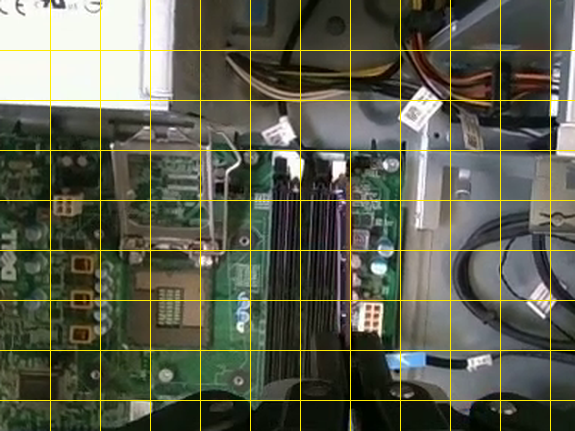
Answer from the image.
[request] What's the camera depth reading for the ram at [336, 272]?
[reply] The depth is 0.302 meters.
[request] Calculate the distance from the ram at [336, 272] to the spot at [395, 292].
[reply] Somewhere around 0.035 meters.
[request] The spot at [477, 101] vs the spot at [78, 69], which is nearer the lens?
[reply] That's the spot at [78, 69].
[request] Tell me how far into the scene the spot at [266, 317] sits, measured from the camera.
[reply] The spot at [266, 317] sits about 0.305 meters away.
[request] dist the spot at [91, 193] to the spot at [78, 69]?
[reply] Approximately 0.155 meters.
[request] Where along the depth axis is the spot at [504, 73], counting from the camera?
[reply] Close to 0.270 meters.
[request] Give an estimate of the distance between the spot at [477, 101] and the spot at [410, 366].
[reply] Just about 0.136 meters.
